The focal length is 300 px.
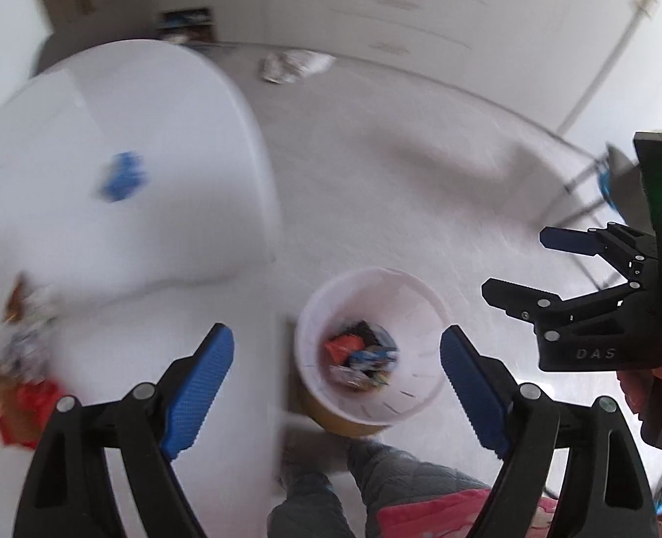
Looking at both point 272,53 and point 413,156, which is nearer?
point 413,156

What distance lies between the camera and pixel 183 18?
1346 millimetres

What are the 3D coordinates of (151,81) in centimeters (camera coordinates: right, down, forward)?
(-27.5, -27.9, 33.6)

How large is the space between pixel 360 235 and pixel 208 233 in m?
0.880

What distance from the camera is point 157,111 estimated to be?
12.19 inches

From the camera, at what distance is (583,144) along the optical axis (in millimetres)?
1400

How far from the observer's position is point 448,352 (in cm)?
10.9

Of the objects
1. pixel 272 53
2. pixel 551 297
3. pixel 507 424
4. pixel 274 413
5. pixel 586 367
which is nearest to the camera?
pixel 507 424

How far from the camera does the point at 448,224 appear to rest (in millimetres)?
1146

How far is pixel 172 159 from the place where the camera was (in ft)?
0.924

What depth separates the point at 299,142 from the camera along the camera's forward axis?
4.095 feet

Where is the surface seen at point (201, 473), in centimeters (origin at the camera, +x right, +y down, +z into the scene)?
(-10.1, 16.0, 18.1)

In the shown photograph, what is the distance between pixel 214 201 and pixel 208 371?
0.209m

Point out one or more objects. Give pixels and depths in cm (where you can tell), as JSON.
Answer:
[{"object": "chair", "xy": [622, 184]}, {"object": "white slotted bin", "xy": [418, 327], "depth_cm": 55.9}, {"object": "crumpled white bag", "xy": [295, 65], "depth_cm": 136.3}, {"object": "red wrapper", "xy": [27, 408]}, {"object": "blue scrap", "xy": [123, 177], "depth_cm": 24.2}, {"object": "white table", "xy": [96, 238], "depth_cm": 24.3}]

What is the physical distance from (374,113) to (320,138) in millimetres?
331

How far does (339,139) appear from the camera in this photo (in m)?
1.269

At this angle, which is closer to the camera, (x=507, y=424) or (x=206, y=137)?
(x=507, y=424)

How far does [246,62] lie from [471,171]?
143.1 centimetres
